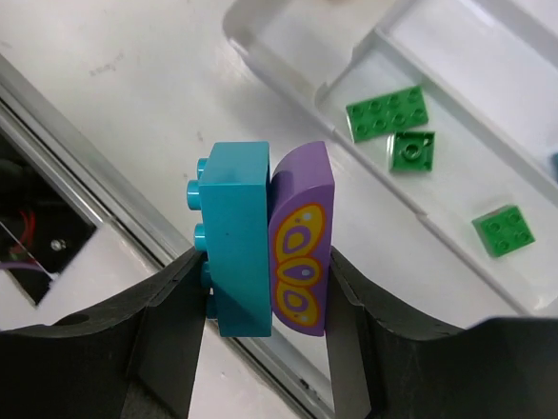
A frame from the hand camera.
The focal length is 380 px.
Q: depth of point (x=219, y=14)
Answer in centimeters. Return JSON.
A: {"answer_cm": 35}
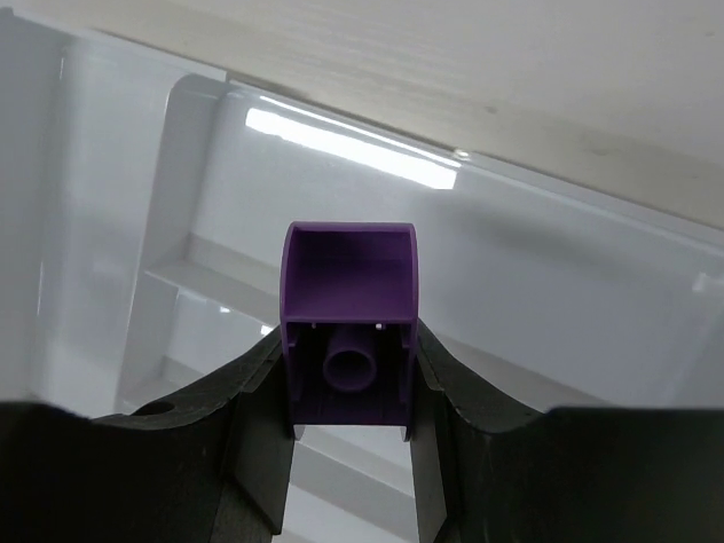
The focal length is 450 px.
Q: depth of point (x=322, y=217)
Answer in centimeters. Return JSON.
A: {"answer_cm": 23}
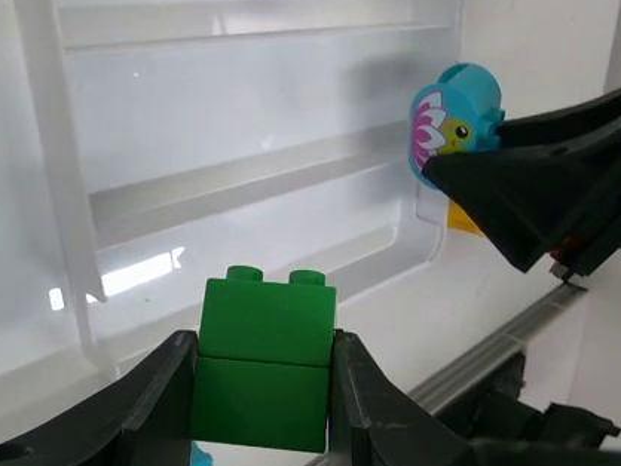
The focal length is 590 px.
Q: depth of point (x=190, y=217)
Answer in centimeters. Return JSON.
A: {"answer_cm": 32}
